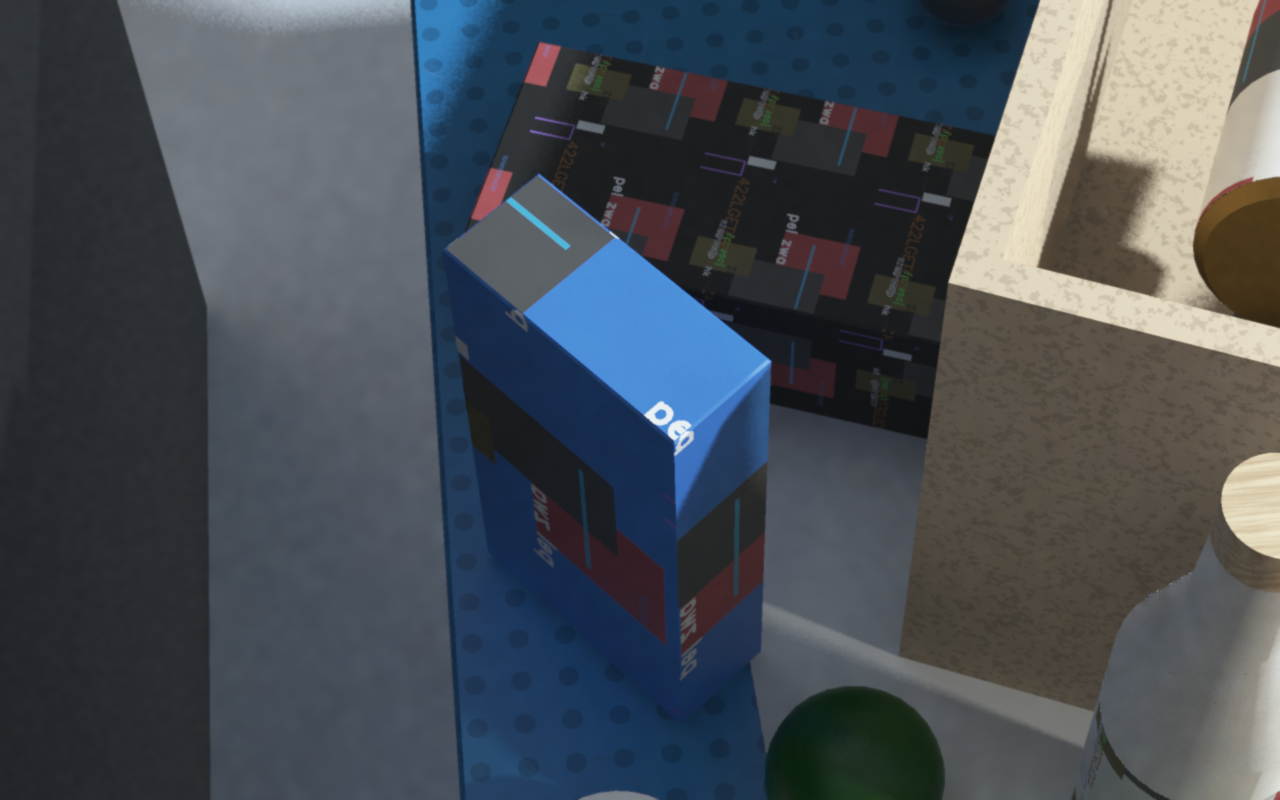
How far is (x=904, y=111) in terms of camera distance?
0.998m

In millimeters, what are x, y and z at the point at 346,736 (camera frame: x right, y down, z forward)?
(-180, 206, 1596)

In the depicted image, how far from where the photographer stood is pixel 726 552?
79.1cm

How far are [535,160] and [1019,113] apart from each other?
239 mm

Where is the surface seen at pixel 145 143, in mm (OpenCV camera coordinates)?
(-296, -154, 1559)

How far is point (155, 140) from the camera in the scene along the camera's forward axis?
5.254 ft

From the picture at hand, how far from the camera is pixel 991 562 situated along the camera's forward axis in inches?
31.55

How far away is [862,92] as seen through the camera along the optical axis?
3.291ft

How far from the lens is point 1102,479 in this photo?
29.21 inches

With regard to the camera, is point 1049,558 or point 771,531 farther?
point 771,531

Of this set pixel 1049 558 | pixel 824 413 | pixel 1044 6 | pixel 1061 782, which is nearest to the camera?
pixel 1044 6

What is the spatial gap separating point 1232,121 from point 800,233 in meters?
0.151

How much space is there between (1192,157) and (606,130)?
227 millimetres

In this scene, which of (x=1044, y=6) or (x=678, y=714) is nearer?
(x=1044, y=6)

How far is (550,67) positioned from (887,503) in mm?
197

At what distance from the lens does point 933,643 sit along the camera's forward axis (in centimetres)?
85.8

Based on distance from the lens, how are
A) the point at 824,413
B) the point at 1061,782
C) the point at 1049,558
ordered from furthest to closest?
the point at 824,413, the point at 1061,782, the point at 1049,558

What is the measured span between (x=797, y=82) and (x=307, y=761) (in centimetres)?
72.5

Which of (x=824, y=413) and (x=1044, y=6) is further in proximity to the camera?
(x=824, y=413)

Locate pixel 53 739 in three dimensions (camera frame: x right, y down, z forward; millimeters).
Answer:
(-255, 148, 1133)

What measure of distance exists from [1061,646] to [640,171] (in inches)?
8.69

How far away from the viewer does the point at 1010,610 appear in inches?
32.38

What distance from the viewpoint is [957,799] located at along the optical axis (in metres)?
0.845
